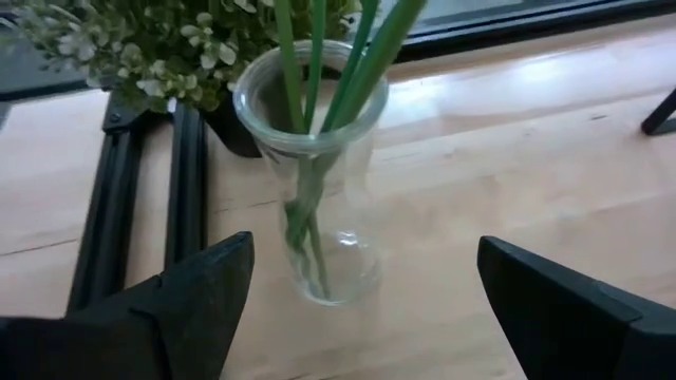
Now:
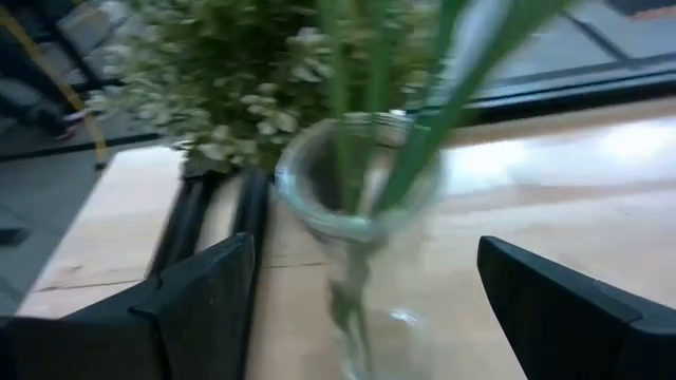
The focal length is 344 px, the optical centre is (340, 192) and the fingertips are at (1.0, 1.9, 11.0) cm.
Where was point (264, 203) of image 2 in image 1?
[202, 150]
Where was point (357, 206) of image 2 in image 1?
[309, 127]
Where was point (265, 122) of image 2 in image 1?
[206, 56]
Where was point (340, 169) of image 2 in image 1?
[290, 98]
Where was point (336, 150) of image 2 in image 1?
[284, 80]
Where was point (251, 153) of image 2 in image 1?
[192, 89]
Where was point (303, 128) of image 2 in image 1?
[244, 60]
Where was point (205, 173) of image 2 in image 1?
[136, 119]
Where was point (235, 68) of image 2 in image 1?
out of view
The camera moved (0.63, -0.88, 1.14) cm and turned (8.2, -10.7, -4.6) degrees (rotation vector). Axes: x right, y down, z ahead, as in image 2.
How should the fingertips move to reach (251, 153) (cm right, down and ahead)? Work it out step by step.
Match in image 1: (192, 89)
Lens distortion: small
Without the rotation = (192, 89) rotated by (-8.2, 10.7, 4.6) degrees = (273, 137)
Shift in x = 273 - 251 = 22 px
Pixels from centre = 273 - 340 = -67 px
Depth = (focal length * move right - pixels from centre * move ahead) / shift = (344 * 0.63 - (-67) * 1.14) / 22 = (216.72 - (-76.38)) / 22 = 293.1 / 22 = 13.3 cm
Right of the camera = (x - centre x) * depth / focal length = (251 - 340) * 13.3 / 344 = -3.4 cm
Down from the camera = (y - centre y) * depth / focal length = (153 - 192) * 13.3 / 344 = -1.5 cm
From the fingertips = (right, down, depth) - fingertips = (-3.4, -1.5, 13.3) - (1.0, 1.9, 11.0) = (-4.4, -3.4, 2.3) cm
Between the fingers? no
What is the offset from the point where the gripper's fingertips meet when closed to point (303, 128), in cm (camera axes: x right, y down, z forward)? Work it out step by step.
Match in image 1: (244, 60)
Lens distortion: small
Without the rotation = (244, 60) rotated by (-8.2, 10.7, 4.6) degrees = (321, 113)
Shift in x = 321 - 303 = 18 px
Pixels from centre = 321 - 340 = -19 px
Depth = (focal length * move right - pixels from centre * move ahead) / shift = (344 * 0.63 - (-19) * 1.14) / 18 = (216.72 - (-21.66)) / 18 = 238.38 / 18 = 13.2 cm
Right of the camera = (x - centre x) * depth / focal length = (303 - 340) * 13.2 / 344 = -1.4 cm
Down from the camera = (y - centre y) * depth / focal length = (128 - 192) * 13.2 / 344 = -2.5 cm
From the fingertips = (right, down, depth) - fingertips = (-1.4, -2.5, 13.2) - (1.0, 1.9, 11.0) = (-2.4, -4.4, 2.2) cm
Between the fingers? no
